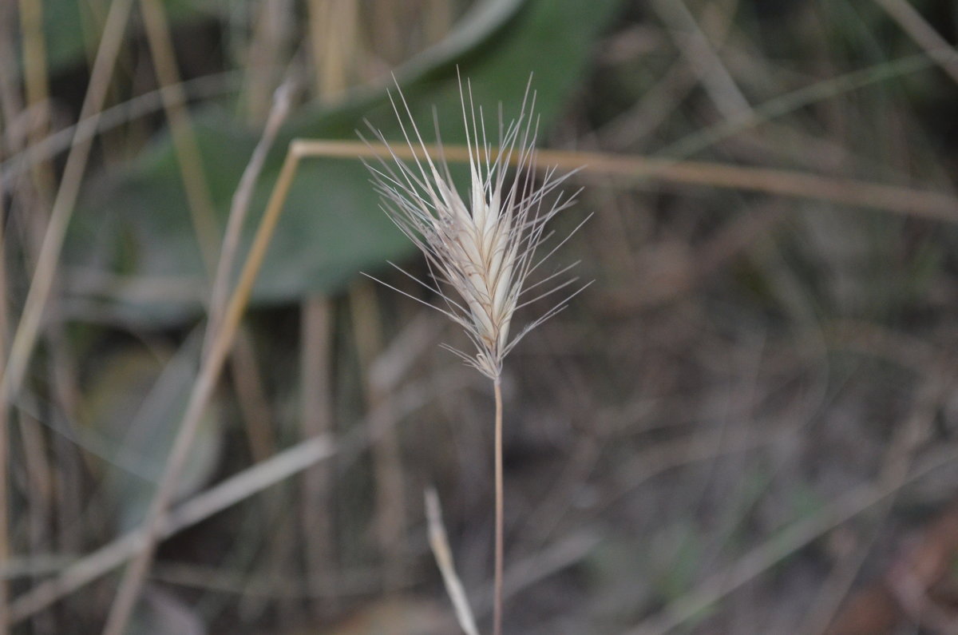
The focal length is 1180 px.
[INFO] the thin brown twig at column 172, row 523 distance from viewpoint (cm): 27
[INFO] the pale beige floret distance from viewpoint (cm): 18
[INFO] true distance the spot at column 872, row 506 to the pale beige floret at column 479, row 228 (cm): 15
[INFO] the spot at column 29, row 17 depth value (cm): 28
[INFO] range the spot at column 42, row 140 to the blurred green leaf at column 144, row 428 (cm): 7
